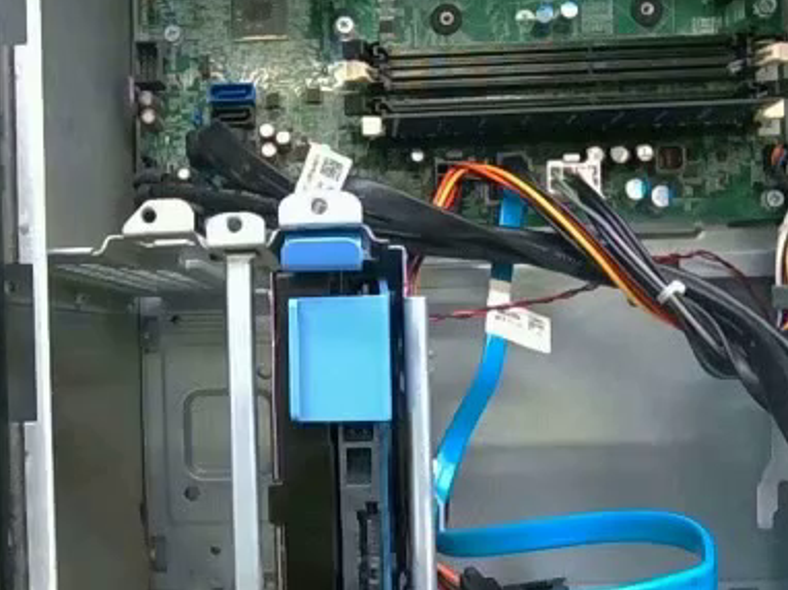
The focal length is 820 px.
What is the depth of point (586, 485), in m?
0.32
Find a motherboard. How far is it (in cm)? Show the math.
Position in the image: (411, 5)
Edges: (139, 30), (782, 30)
Span in pixels = 782 − 139 = 643 px
True span ≈ 24.2 cm
Distance = focal length × true span / span in pixels = 820 × 24.2 / 643 = 30.9 cm
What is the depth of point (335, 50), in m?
0.31
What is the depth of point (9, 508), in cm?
16.1
